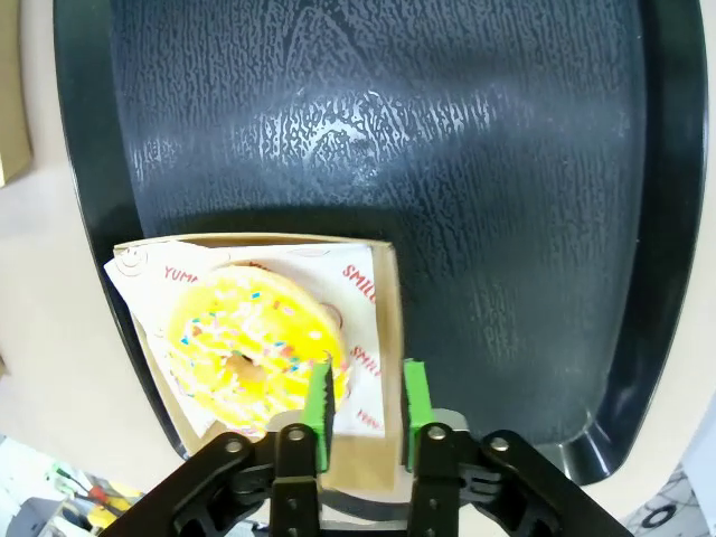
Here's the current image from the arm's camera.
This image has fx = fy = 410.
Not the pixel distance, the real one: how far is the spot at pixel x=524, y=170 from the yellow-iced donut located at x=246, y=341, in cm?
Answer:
Approximately 14.1 centimetres.
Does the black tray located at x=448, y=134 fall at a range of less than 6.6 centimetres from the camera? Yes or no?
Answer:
No
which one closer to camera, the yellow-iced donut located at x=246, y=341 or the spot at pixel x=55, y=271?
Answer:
The yellow-iced donut located at x=246, y=341 is in front.
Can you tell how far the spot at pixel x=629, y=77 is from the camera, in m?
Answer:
Around 0.132 metres.
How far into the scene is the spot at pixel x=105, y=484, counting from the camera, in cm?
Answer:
59.5 centimetres, roughly.
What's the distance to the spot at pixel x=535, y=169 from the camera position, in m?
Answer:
It's about 0.158 metres away.
